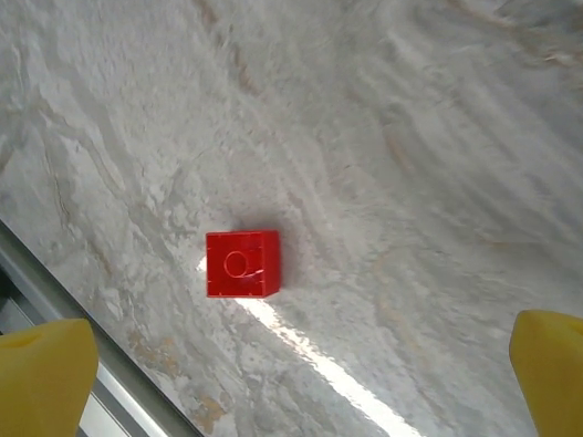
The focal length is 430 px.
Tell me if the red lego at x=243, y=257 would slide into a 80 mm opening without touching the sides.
Yes

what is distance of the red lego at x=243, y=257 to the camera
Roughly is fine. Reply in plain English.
212 mm.

